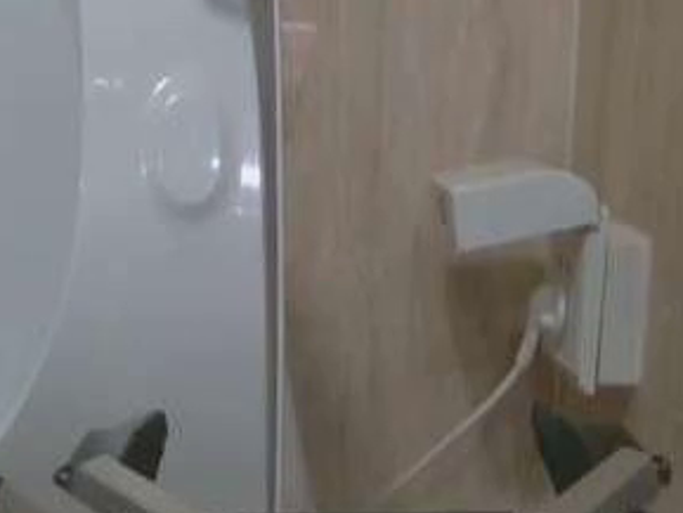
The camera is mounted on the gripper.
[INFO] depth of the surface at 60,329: 30.5 centimeters
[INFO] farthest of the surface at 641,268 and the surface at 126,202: The surface at 641,268
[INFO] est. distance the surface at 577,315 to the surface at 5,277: 40.9 centimeters
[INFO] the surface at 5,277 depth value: 36.8 centimeters
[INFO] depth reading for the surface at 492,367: 70.4 centimeters
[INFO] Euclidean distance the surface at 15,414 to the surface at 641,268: 44.6 centimeters
